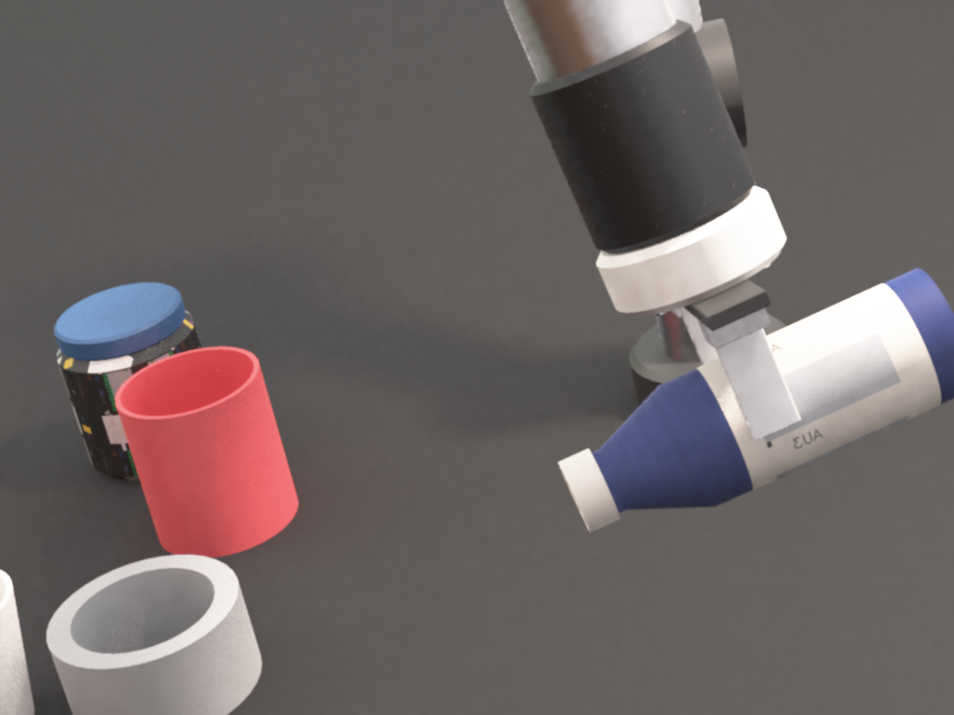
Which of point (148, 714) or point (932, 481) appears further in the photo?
point (932, 481)

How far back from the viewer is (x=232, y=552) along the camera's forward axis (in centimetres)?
118.4

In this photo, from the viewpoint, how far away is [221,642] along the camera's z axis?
3.383 feet

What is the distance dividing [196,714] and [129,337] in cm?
29.5

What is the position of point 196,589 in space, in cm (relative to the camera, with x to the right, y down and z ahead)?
(-14.8, 12.3, 108.8)

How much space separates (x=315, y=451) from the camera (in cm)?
127.5

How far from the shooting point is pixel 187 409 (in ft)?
4.038

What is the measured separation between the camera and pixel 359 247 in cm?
155.6

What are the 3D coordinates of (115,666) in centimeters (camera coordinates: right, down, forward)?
(-17.8, 15.2, 101.3)

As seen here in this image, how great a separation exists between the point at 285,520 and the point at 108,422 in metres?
0.144

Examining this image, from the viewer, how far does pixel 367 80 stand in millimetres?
1912

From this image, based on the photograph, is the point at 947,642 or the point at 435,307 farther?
the point at 435,307

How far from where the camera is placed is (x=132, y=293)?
1.298 metres

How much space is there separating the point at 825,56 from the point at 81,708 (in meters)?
0.940

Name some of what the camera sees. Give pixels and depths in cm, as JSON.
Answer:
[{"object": "bottle", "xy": [830, 387], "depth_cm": 77.8}]

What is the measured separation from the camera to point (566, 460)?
800mm

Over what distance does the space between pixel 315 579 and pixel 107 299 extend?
0.266 m
